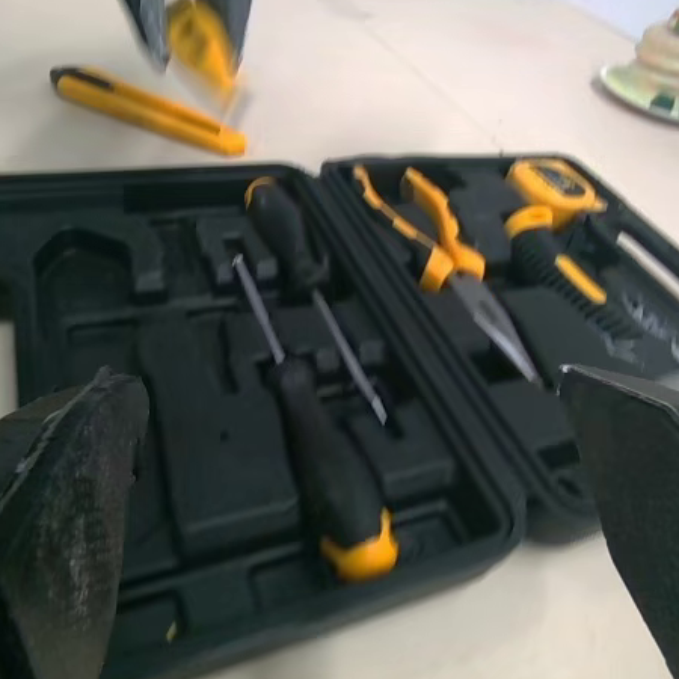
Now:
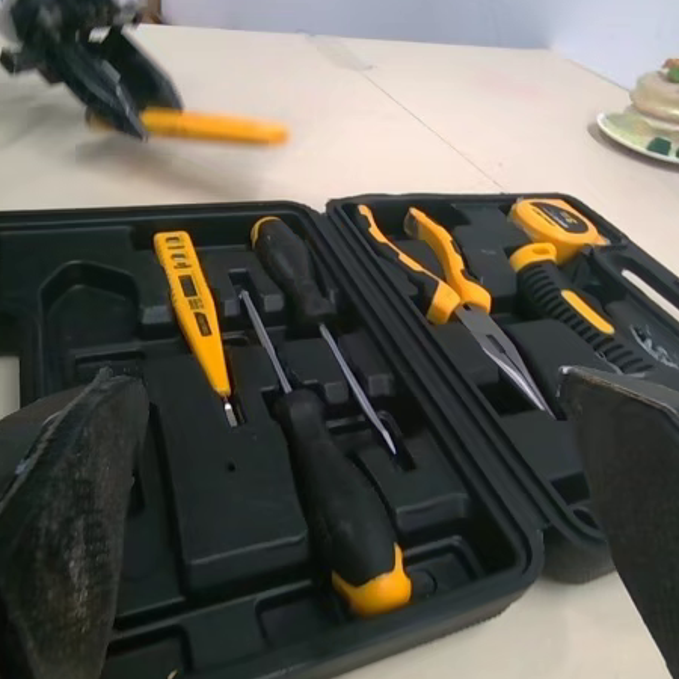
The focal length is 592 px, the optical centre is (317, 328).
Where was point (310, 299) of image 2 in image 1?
[303, 266]
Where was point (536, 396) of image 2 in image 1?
[526, 364]
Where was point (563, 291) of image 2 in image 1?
[557, 258]
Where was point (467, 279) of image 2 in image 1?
[461, 246]
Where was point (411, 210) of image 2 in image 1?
[407, 172]
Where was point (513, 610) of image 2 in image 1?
[495, 571]
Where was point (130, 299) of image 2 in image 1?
[123, 265]
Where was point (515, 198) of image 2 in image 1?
[513, 159]
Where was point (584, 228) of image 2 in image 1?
[581, 193]
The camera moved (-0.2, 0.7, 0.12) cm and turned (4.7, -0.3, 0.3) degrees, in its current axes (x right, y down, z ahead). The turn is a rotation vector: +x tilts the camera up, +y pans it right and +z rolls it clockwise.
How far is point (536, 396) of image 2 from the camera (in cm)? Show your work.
Same point in image 1: (526, 364)
Lens distortion: small
Corrected for the turn = (526, 364) rotated by (-4.7, 0.3, -0.3) degrees = (532, 412)
Disparity in y = 412 - 396 = 16 px
Pixels from centre = 412 - 328 = 84 px
Depth = (focal length · move down - pixels from centre · move ahead) / disparity = (592 · 0.7 - 84 · 0.12) / 16 = (414.4 - 10.08) / 16 = 404.32 / 16 = 25.3 cm
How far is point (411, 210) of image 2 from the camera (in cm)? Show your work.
Same point in image 1: (407, 172)
Lens distortion: small
Corrected for the turn = (407, 172) rotated by (-4.7, 0.3, -0.3) degrees = (408, 222)
Disparity in y = 222 - 210 = 12 px
Pixels from centre = 222 - 328 = -106 px
Depth = (focal length · move down - pixels from centre · move ahead) / disparity = (592 · 0.7 - (-106) · 0.12) / 12 = (414.4 - (-12.72)) / 12 = 427.12 / 12 = 35.6 cm
